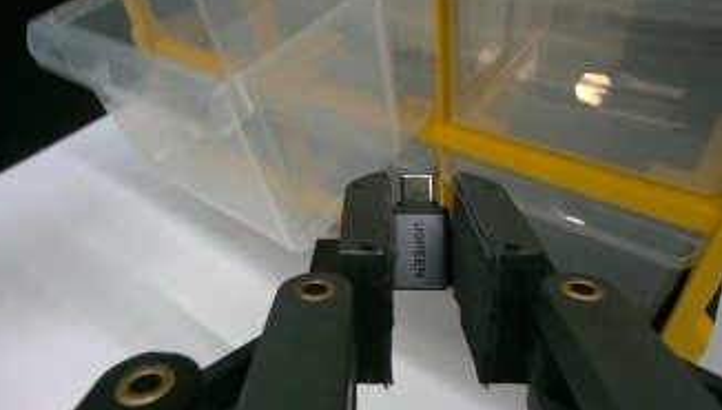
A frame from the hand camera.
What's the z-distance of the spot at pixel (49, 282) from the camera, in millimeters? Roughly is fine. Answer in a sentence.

From the viewpoint of this photo, the spot at pixel (49, 282) is 357 mm away.

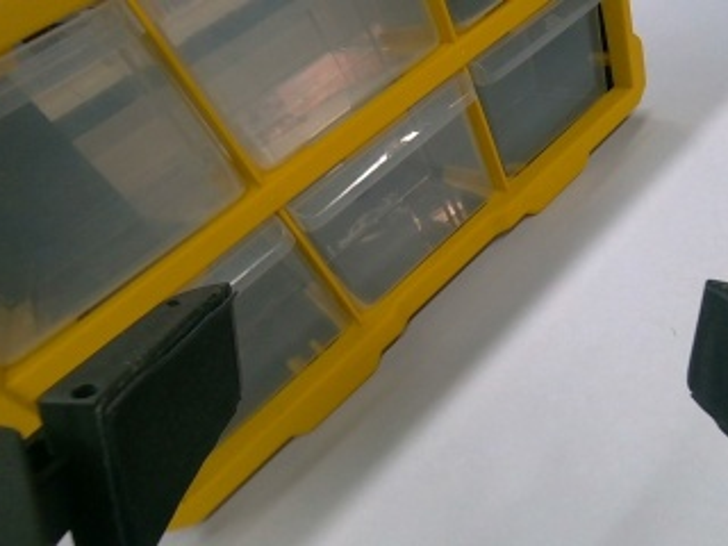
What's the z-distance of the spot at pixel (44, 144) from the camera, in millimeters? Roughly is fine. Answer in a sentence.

From the viewpoint of this photo, the spot at pixel (44, 144) is 176 mm away.

